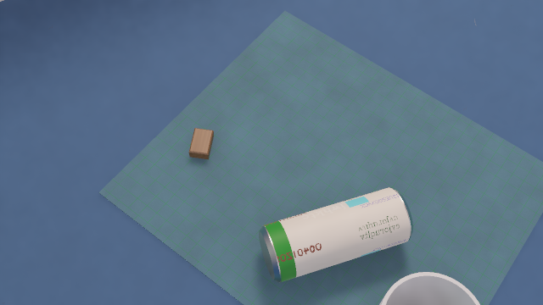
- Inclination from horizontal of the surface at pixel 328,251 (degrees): 48
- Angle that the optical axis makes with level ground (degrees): 60
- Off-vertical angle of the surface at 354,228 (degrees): 70
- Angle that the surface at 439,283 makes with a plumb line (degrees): 0
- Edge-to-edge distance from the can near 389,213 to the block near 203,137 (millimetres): 103
